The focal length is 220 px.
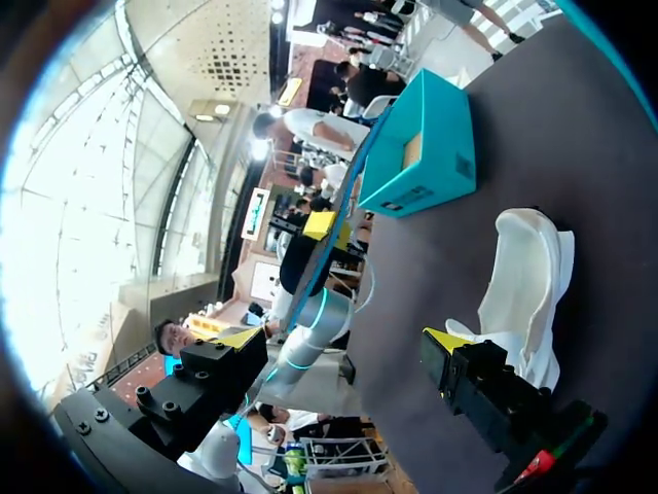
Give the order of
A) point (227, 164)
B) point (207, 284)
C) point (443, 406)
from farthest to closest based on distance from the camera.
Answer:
point (207, 284) → point (227, 164) → point (443, 406)

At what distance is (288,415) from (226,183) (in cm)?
634.1

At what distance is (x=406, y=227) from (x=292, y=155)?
658.0 cm

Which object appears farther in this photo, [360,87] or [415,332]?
[360,87]

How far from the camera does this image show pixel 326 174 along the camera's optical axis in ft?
7.594

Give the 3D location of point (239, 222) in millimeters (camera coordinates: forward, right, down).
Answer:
(6549, -3478, -1005)

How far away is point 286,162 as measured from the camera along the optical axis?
6318 mm

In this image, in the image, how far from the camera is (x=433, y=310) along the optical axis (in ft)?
1.403

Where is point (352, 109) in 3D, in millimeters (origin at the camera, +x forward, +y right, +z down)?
(2442, 109, -1918)

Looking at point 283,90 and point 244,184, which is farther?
point 244,184

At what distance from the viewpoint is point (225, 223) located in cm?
638.5

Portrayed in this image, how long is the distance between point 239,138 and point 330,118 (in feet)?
17.867

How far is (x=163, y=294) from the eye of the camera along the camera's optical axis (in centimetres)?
417.4

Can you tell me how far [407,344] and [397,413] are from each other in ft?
0.614

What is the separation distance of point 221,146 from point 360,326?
6613 millimetres

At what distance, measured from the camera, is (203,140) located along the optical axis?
4.699 metres

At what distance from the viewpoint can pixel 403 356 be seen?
19.01 inches

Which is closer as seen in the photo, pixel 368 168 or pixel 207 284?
pixel 368 168

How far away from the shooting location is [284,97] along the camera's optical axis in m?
4.821

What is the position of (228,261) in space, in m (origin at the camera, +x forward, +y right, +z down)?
(6.543, -3.863, 0.294)

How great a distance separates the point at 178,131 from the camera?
3754mm

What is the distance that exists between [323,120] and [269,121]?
18.06 inches

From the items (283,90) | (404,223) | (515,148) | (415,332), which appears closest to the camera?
(515,148)
